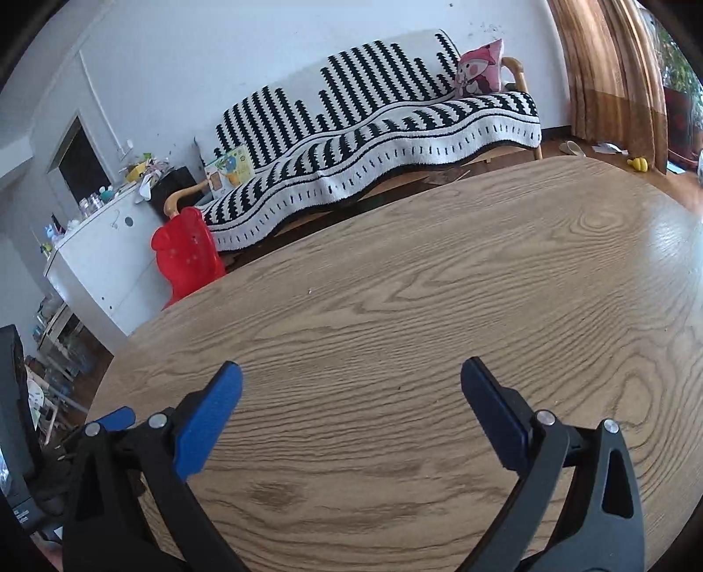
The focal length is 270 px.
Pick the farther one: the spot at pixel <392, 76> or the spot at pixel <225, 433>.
The spot at pixel <392, 76>, by depth.
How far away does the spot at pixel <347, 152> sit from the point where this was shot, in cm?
Its depth is about 85.7 cm.
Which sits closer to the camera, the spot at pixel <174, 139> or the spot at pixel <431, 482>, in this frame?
the spot at pixel <431, 482>
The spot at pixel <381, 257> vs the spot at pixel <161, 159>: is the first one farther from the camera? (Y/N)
N
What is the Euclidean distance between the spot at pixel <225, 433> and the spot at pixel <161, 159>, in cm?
About 201.0 cm.
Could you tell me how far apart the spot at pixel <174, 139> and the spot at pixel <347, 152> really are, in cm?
Somewhere around 139.9 cm.
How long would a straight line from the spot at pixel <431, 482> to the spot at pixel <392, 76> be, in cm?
Around 154.8 cm, point to point.
